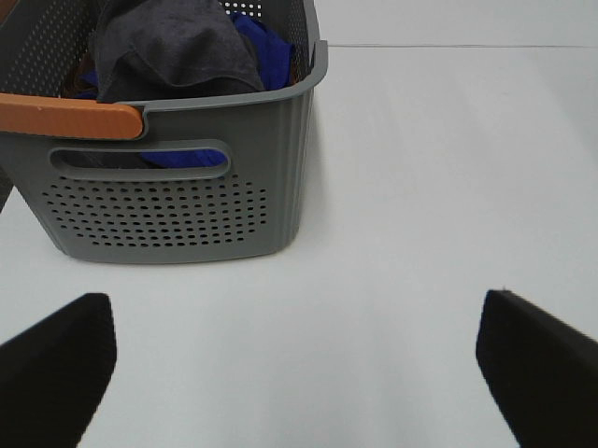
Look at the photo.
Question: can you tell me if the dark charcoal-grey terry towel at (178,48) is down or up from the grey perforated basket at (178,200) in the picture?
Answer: up

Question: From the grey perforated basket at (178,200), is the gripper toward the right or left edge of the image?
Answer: right

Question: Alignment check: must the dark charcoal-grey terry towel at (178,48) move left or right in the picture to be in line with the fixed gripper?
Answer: right

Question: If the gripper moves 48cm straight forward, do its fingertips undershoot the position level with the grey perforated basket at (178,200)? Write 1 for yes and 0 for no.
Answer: 0

